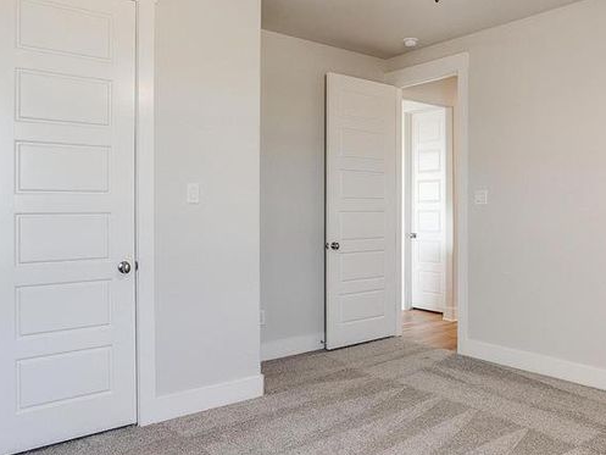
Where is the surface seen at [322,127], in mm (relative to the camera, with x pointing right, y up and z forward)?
(190, 891, 4632)

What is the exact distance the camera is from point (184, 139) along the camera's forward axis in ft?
10.6

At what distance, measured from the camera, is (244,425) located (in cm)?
307

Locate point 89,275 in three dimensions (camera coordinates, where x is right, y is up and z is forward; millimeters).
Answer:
(-1118, -249, 2976)

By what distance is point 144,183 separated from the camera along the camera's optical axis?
3.09 m

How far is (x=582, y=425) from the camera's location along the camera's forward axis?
9.25ft

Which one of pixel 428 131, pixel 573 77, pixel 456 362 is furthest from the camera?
pixel 428 131

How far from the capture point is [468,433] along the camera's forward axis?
110 inches

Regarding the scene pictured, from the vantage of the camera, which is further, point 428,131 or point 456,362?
point 428,131

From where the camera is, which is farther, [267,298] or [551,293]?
[267,298]

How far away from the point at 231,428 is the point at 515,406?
1703 millimetres

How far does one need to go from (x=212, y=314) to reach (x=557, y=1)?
3.14 m

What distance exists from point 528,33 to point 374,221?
2044mm

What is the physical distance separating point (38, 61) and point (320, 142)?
236cm

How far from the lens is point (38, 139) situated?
2.82m

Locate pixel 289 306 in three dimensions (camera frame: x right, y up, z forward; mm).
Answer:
(-91, -666, 4509)

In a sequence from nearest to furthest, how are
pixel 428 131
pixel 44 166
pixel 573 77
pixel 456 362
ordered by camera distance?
pixel 44 166 → pixel 573 77 → pixel 456 362 → pixel 428 131

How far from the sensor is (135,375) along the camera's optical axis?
10.3ft

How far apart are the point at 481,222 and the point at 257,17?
2316 millimetres

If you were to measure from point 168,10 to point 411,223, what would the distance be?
3982 mm

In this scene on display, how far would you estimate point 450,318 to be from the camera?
18.8 feet

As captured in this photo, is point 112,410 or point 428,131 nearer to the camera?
point 112,410

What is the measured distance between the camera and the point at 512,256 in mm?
3935
